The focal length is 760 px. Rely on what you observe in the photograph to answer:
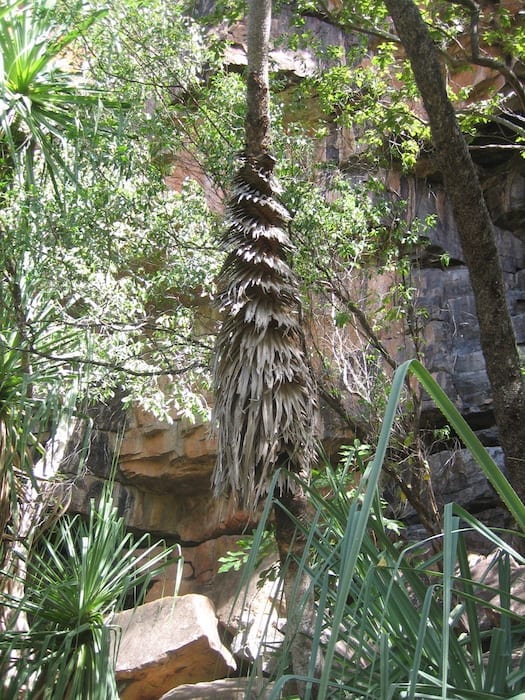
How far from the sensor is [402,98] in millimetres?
8133

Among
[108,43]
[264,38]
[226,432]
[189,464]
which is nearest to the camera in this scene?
[226,432]

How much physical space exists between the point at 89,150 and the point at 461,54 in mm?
8096

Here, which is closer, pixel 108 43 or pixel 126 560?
pixel 126 560

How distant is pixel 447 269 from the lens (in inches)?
517

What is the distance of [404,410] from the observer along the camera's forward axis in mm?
7594

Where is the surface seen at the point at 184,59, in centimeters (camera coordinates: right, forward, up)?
(-79, 770, 295)

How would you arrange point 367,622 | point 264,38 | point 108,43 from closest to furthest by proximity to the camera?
point 367,622, point 264,38, point 108,43

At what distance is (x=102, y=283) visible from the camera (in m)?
7.22

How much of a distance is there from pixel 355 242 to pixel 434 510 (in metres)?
2.63

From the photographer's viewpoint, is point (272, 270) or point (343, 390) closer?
point (272, 270)

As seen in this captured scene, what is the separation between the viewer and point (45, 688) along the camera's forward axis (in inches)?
188

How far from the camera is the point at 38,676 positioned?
16.3ft

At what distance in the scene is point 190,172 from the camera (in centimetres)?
927

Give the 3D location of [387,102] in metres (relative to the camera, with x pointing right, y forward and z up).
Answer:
(1.52, 9.18, 3.00)

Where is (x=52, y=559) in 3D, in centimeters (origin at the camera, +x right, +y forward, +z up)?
(-165, 595, -165)

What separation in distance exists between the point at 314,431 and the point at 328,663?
9.98 feet

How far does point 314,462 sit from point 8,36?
123 inches

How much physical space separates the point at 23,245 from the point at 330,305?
3.05 metres

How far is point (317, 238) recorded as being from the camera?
713 cm

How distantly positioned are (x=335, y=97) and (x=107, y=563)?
5009 mm

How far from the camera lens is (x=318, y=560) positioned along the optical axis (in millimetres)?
2584

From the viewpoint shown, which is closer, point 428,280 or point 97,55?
point 97,55
